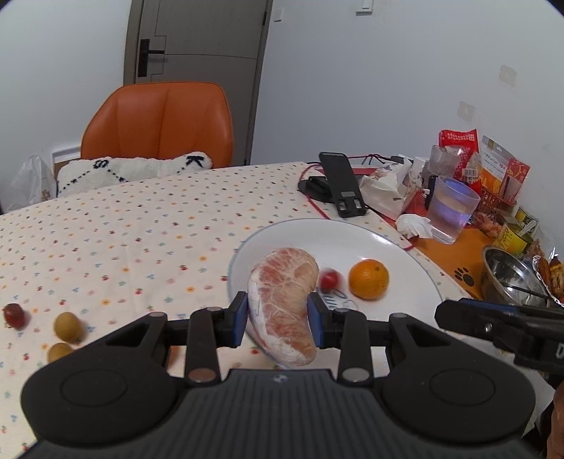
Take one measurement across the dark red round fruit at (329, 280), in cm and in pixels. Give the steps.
True span ≈ 2.2 cm
Edge pixels: (329, 269), (329, 291)
Apparent span = 291 − 269 = 22 px
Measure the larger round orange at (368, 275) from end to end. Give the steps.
True span ≈ 4.0 cm
Edge pixels: (368, 258), (368, 299)
Apparent span = 299 − 258 = 41 px
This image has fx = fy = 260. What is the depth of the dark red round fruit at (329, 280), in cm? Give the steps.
Depth = focal length × true span / apparent span = 260 × 2.2 / 22 = 26.0 cm
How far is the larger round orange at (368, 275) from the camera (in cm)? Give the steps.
Depth = focal length × true span / apparent span = 260 × 4.0 / 41 = 25.4 cm
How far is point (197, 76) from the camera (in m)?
1.33
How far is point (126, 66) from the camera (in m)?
1.06
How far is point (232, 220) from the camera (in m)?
0.35
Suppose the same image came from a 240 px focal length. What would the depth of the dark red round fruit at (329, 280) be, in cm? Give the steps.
Depth = focal length × true span / apparent span = 240 × 2.2 / 22 = 24.0 cm
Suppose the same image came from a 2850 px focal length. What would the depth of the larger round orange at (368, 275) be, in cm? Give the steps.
Depth = focal length × true span / apparent span = 2850 × 4.0 / 41 = 278.0 cm
